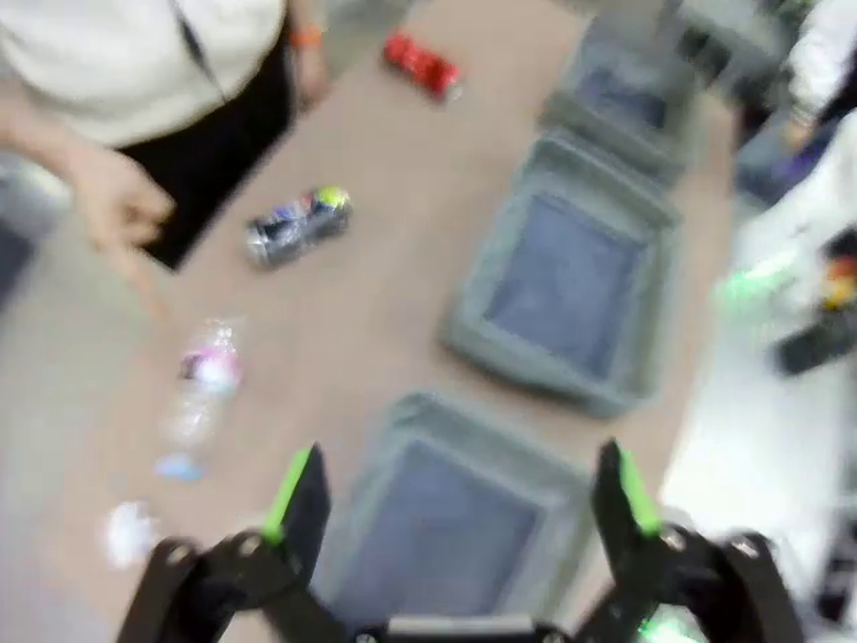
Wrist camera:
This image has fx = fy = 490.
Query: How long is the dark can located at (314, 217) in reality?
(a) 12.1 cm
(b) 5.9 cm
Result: (a) 12.1 cm
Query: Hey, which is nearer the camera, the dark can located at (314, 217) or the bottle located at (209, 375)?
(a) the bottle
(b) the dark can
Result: (a) the bottle
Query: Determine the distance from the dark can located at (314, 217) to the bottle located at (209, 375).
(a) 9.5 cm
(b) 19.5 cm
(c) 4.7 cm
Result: (b) 19.5 cm
